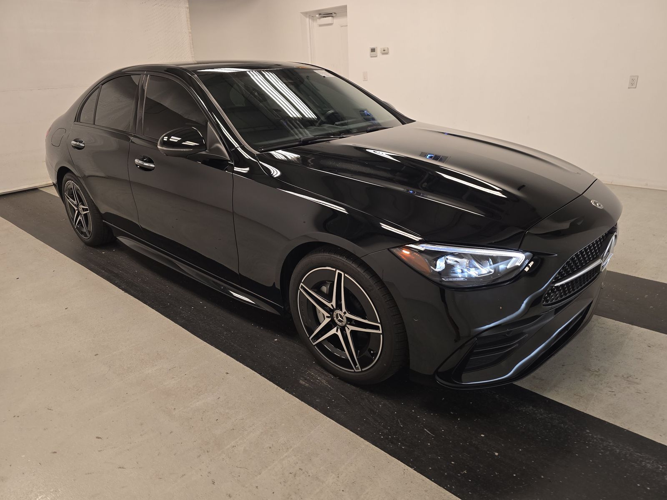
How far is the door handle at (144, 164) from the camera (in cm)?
267.0
